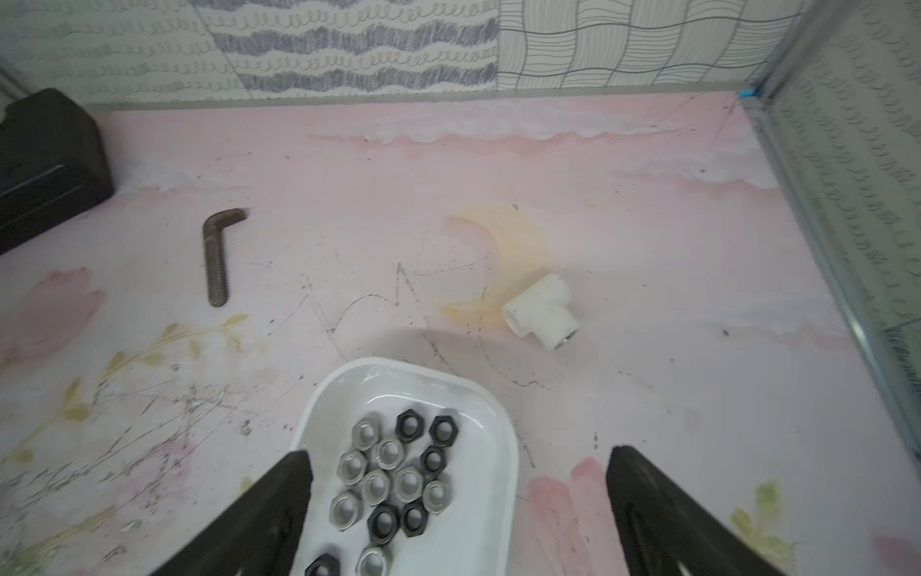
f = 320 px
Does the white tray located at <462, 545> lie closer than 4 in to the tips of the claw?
No.
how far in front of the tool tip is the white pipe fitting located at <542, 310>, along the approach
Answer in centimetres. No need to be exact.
23 cm.
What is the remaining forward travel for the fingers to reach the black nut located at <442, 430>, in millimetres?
147 mm.
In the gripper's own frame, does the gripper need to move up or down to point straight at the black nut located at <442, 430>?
Down.
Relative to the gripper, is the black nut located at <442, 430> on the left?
Yes.
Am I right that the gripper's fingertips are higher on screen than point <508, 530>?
Yes.
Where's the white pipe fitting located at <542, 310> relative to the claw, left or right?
Right.
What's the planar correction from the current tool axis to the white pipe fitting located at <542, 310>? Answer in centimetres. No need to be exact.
Right by 9 cm; down by 9 cm.
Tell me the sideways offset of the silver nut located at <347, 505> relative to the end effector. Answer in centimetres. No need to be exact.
Left by 9 cm.
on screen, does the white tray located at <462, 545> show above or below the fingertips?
Below.
